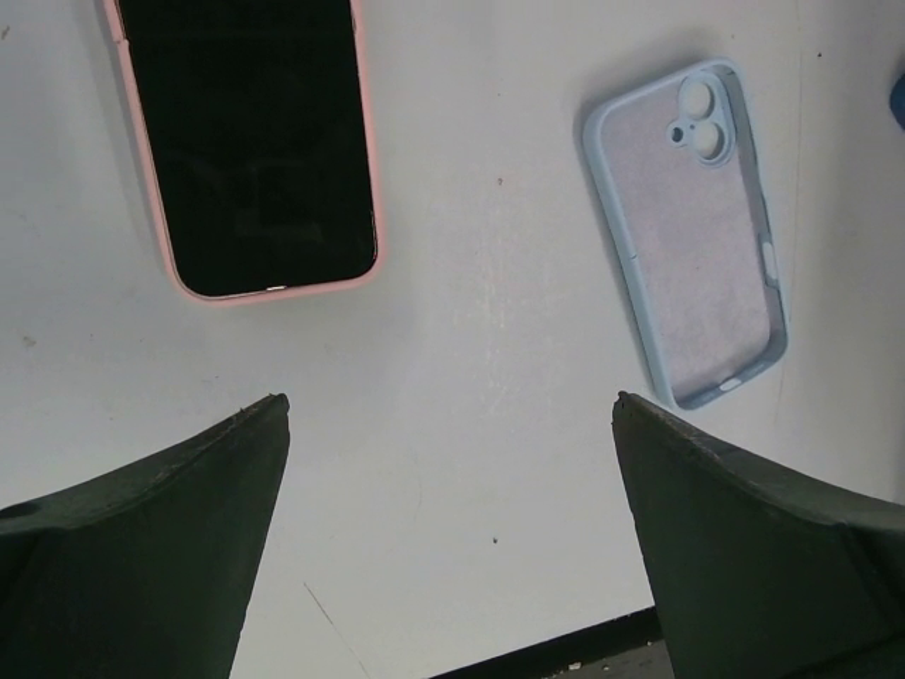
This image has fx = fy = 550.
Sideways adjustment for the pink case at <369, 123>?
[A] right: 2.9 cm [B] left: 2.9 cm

[B]

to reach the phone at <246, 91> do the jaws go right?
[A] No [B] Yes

[A]

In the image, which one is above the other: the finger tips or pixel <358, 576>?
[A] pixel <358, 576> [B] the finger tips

[B]

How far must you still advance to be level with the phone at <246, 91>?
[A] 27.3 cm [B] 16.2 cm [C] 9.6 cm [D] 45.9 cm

[C]

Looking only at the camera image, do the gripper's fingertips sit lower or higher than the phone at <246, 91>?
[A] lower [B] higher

[A]

